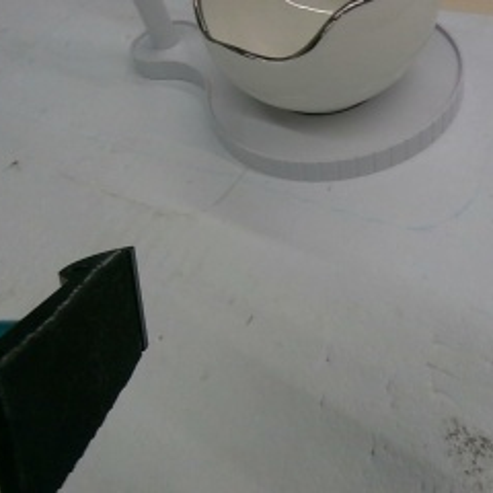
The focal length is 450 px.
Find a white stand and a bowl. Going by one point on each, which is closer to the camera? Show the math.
White stand: at (311, 148), depth: about 25.6 cm
Bowl: at (313, 54), depth: about 20.7 cm
Compare the depths: 20.7 < 25.6
Closer to the camera: bowl
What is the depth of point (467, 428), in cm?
17.4
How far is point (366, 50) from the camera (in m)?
0.212
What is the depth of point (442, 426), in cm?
17.6
